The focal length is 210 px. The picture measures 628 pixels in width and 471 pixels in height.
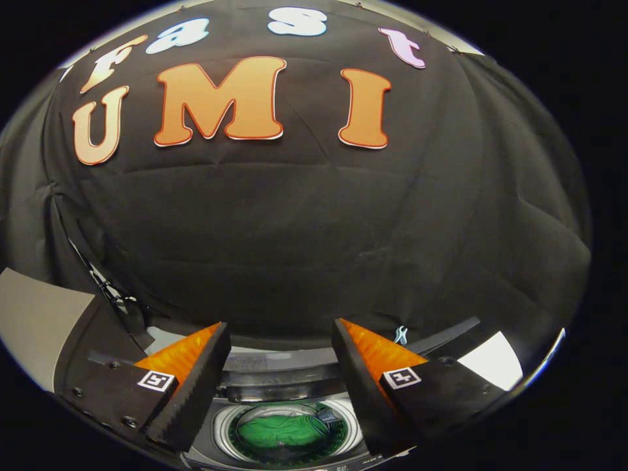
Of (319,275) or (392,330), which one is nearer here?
(319,275)

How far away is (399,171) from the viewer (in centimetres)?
65.5

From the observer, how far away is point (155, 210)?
53.2 cm

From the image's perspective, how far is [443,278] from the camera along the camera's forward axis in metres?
0.879

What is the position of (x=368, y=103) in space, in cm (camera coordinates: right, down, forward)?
(19.5, -47.9, 52.3)

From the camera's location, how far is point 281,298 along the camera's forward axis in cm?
80.3

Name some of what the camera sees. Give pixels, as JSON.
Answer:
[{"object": "crumpled bright green garment", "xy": [277, 432]}, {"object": "top-loading washing machine", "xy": [224, 428]}]

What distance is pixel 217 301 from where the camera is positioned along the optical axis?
2.514 ft

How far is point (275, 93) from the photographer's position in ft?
1.479

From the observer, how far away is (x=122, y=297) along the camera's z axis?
0.686 m

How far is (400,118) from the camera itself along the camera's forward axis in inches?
22.27

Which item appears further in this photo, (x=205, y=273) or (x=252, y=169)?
(x=205, y=273)

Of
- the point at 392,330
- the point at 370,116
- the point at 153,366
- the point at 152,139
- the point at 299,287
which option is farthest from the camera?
the point at 392,330

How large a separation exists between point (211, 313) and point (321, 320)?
0.513 meters

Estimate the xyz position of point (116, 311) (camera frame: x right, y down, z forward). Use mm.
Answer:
(-942, 432, 605)

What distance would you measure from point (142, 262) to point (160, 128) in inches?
23.52

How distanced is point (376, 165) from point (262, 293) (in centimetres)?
67.2

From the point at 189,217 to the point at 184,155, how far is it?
8.89 inches
